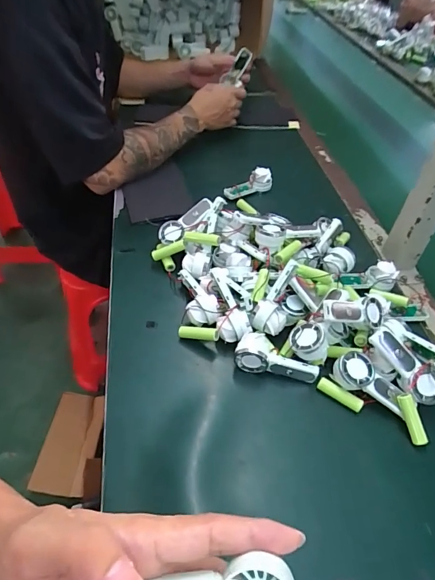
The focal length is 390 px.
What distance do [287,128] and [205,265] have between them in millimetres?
515

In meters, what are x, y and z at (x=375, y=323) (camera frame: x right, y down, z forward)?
(0.183, 0.039, 0.459)

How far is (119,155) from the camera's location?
26.92 inches

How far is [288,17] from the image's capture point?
148.9 cm

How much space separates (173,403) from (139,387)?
0.05 meters

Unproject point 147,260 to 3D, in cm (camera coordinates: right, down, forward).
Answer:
(-10.5, -4.4, 59.5)

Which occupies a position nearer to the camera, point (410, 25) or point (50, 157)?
point (50, 157)

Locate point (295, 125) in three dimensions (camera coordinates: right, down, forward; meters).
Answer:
(0.177, -0.373, 0.898)

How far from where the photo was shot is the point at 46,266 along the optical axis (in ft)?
5.25

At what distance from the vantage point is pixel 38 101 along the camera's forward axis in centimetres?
60.7

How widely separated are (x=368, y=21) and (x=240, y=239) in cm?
129.5

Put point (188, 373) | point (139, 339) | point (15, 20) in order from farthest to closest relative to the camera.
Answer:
point (15, 20), point (139, 339), point (188, 373)

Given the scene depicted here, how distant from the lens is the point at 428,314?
52.0cm

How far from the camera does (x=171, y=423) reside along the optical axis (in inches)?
16.11

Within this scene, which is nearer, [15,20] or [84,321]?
[15,20]

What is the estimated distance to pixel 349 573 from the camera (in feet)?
1.07

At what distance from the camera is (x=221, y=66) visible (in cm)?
85.3

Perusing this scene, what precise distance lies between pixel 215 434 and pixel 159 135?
1.851ft

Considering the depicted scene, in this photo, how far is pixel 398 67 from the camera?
4.114 feet

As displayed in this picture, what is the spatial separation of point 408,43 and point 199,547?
1.53 meters

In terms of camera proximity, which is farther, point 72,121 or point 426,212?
point 72,121

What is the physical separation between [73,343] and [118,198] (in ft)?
2.11

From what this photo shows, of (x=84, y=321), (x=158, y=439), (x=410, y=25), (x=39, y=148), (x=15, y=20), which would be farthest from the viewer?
(x=410, y=25)
